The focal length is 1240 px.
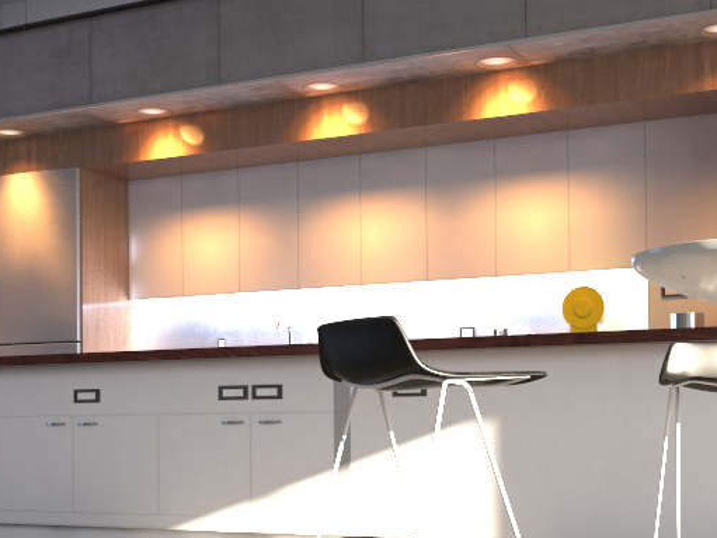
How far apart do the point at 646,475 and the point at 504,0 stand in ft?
10.6

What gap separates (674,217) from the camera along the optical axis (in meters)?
7.62

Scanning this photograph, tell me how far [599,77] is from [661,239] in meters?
1.06

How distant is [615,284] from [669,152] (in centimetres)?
89

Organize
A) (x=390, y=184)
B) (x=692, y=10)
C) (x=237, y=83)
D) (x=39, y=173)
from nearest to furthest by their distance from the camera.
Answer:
1. (x=692, y=10)
2. (x=237, y=83)
3. (x=390, y=184)
4. (x=39, y=173)

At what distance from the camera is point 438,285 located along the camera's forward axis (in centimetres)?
850

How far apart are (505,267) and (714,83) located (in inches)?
69.1

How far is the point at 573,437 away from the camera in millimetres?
5034

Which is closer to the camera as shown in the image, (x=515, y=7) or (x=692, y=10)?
(x=692, y=10)

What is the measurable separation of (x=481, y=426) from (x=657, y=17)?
4.73 metres

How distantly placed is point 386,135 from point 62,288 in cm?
262

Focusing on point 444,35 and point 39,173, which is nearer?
point 444,35

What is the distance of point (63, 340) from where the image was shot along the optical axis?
347 inches

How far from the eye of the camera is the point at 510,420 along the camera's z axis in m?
5.16

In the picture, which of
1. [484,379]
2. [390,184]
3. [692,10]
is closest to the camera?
[484,379]

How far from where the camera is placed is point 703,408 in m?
4.82

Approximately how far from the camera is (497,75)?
7.64 metres

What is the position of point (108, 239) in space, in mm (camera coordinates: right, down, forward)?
(-1838, -213, 9182)

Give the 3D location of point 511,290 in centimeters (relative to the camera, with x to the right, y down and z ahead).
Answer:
(101, 14, 827)

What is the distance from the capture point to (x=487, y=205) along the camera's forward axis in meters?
8.16

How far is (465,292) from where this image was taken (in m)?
8.41

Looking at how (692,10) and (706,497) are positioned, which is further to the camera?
(692,10)

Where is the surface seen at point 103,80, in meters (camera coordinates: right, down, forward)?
(-1.69, -1.23, 8.33)
